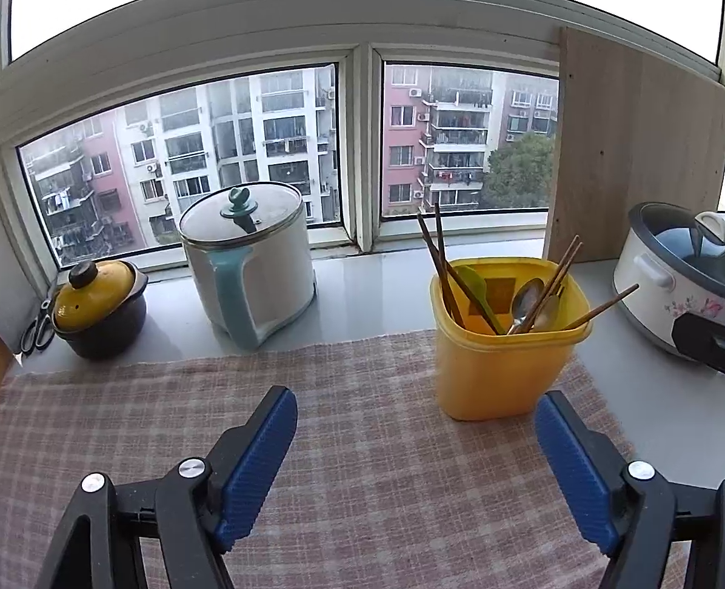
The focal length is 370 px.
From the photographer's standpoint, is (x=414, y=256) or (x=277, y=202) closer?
(x=277, y=202)

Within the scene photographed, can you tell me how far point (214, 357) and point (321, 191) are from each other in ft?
1.088

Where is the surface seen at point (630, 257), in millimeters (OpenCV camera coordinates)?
(382, -54, 434)

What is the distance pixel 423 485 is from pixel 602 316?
1.257 feet

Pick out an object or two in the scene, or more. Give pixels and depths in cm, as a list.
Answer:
- teal handle (236, 302): 39.1 cm
- floral rice cooker (696, 283): 32.0 cm
- yellow plastic container (502, 374): 30.9 cm
- metal spoon (526, 301): 36.9 cm
- pink checked cloth (387, 495): 31.6 cm
- green spoon (474, 289): 36.6 cm

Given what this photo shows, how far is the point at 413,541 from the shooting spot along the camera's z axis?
27.7 cm

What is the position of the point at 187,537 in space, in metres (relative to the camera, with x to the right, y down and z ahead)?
(-0.036, 0.046, 0.055)

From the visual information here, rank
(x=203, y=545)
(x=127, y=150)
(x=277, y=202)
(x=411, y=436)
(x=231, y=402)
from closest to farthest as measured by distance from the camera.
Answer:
1. (x=203, y=545)
2. (x=411, y=436)
3. (x=231, y=402)
4. (x=277, y=202)
5. (x=127, y=150)

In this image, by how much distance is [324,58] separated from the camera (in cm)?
45.3

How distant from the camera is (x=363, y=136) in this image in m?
0.515

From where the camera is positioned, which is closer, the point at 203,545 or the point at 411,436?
the point at 203,545

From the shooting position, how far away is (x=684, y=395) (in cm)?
35.0

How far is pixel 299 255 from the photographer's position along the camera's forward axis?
0.472 meters

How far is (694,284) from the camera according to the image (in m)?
0.327

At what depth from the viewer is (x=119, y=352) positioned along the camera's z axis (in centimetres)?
46.8

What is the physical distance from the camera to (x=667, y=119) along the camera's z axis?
0.471 m

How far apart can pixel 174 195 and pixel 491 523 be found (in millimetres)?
664

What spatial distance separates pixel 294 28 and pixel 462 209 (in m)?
0.451
